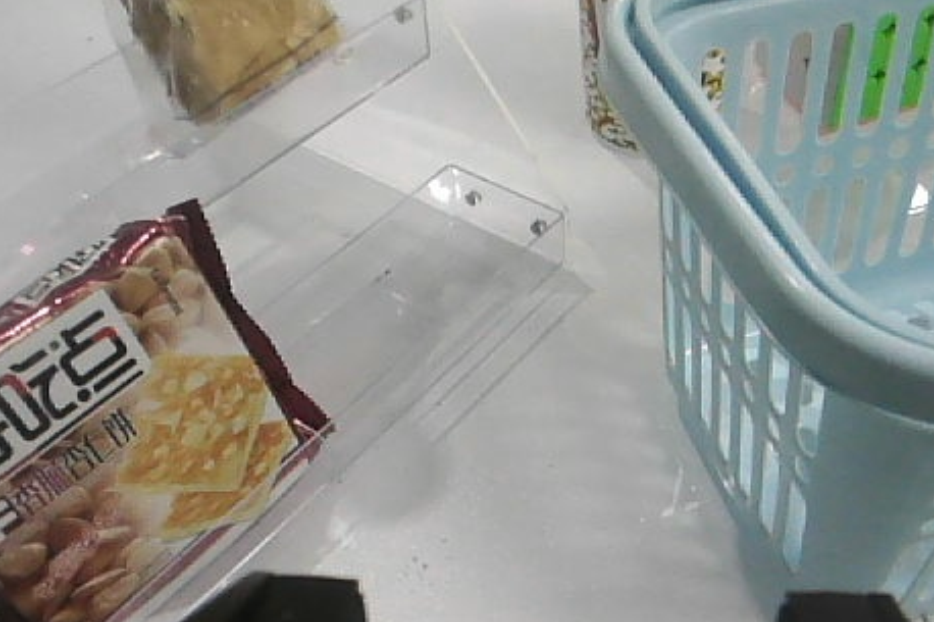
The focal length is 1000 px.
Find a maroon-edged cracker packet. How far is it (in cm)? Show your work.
Pixel: (115, 421)
Edge pixels: (11, 303), (190, 560)
Apparent size = sqrt((190 - 11)^2 + (560 - 303)^2) = 313 px
Actual size: about 11.7 cm
Distance from the camera = focal length * actual size / apparent size = 1000 * 11.7 / 313 = 37.4 cm
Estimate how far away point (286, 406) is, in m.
0.427
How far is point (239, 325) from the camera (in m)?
0.399
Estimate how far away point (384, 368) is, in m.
0.497
